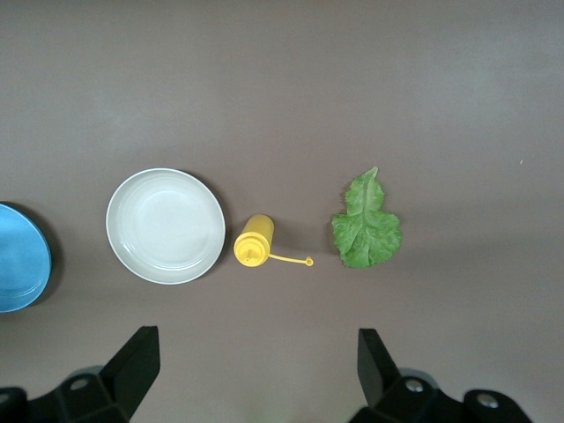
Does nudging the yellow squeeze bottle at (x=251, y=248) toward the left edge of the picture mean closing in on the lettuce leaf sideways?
No
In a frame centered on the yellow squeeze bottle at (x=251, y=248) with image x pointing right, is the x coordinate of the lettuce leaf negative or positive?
Positive
